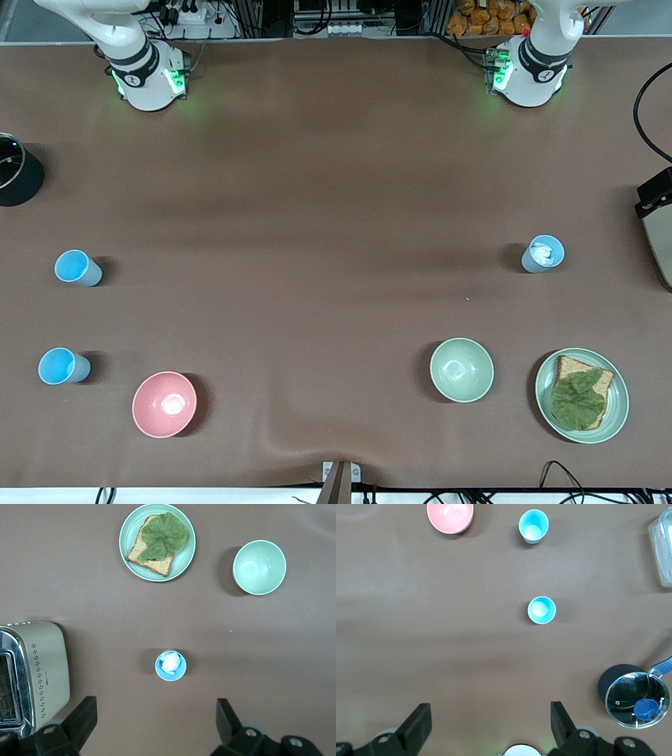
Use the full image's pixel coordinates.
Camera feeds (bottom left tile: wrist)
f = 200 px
Need depth of the green plate at (127,533) from the camera. Give it in centimetres.
54.2cm
What is the depth value of the green bowl at (259,567) (centimetres)?
54.7cm
Let's figure out how wide the green bowl at (259,567) is. Give it in centimetres.
13.2cm
In three-dimensional space, how far apart are the lettuce leaf at (162,536) and the green bowl at (259,567) (centimetres)?
27.4cm
What depth does the camera see the silver toaster at (31,674) at (centimetres)?
41.9cm
